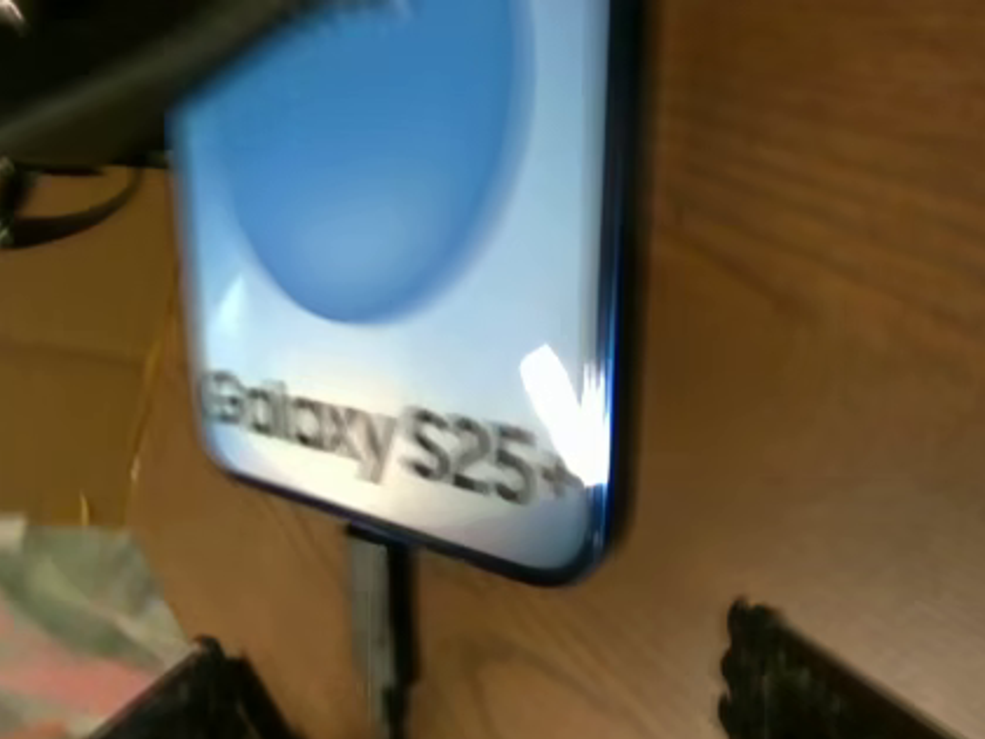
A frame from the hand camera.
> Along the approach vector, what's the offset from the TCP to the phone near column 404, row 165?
~1.7 cm
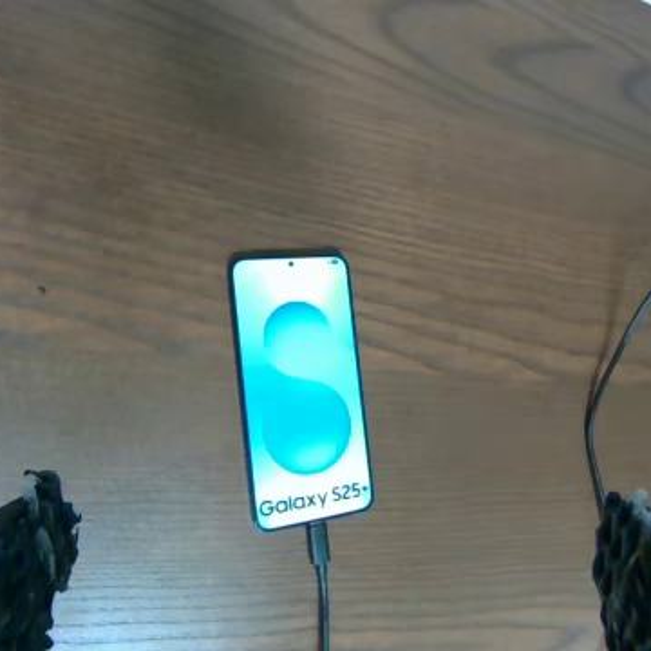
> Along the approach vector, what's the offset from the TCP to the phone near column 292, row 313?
~24.4 cm
